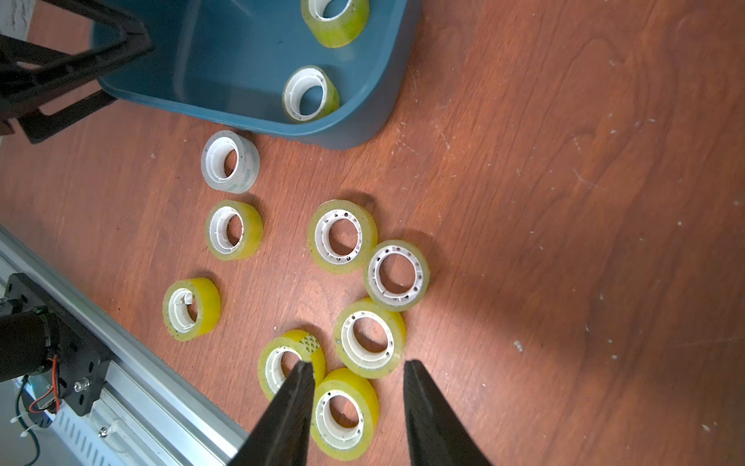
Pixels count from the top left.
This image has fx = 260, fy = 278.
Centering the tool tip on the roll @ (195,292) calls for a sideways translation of 142 millimetres to the left.
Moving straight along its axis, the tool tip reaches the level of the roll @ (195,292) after 110 millimetres.
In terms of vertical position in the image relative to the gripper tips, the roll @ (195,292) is further up.
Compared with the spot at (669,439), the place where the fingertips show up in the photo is higher.
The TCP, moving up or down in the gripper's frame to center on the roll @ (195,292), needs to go 52 millimetres down.
